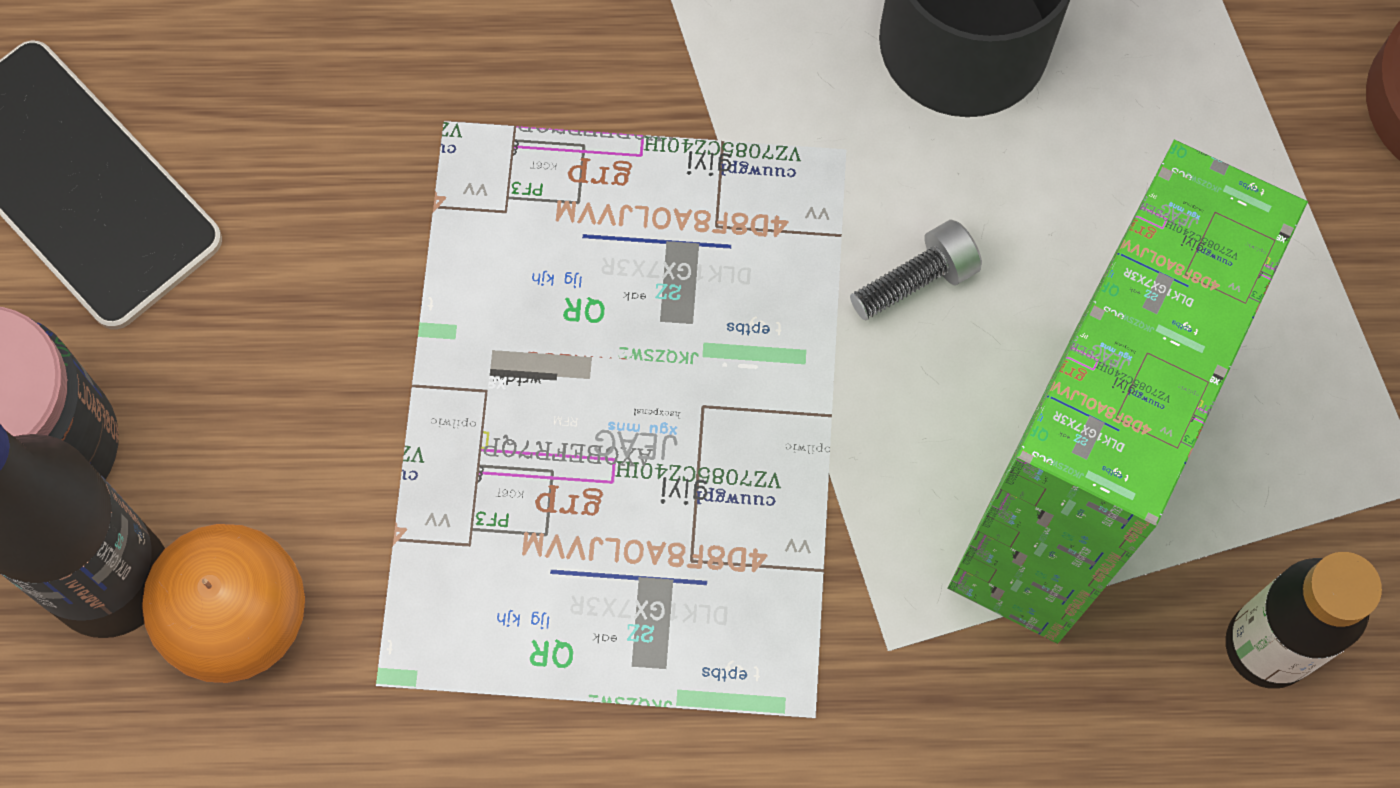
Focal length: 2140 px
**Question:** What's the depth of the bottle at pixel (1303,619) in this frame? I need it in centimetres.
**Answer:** That's 93 centimeters.

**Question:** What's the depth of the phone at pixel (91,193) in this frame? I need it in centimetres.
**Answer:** That's 109 centimeters.

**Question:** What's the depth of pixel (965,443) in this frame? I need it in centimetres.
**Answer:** That's 106 centimeters.

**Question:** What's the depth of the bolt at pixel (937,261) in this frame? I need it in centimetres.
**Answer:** That's 107 centimeters.

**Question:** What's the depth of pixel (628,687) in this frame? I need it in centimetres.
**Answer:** That's 102 centimeters.

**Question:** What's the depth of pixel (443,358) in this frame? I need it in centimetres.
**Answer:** That's 107 centimeters.

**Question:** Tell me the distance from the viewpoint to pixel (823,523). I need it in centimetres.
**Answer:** Roughly 105 centimeters.

